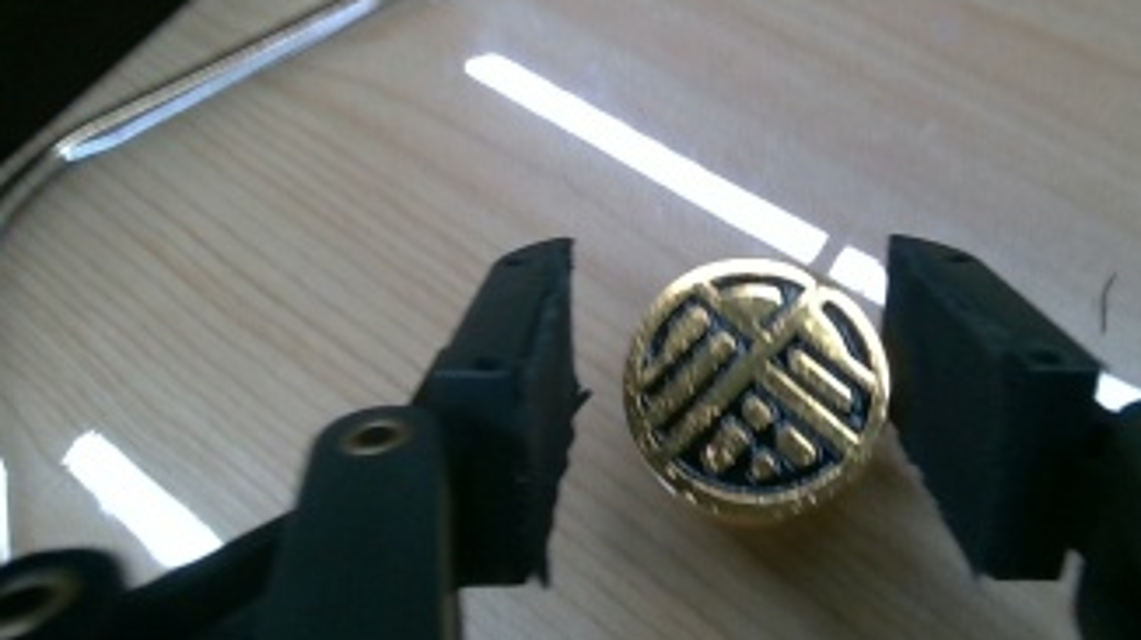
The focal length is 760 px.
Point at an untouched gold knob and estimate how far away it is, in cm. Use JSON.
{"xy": [757, 389], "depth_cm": 9.7}
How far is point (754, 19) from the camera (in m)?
0.15
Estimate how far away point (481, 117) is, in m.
0.15
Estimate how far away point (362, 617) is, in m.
0.05
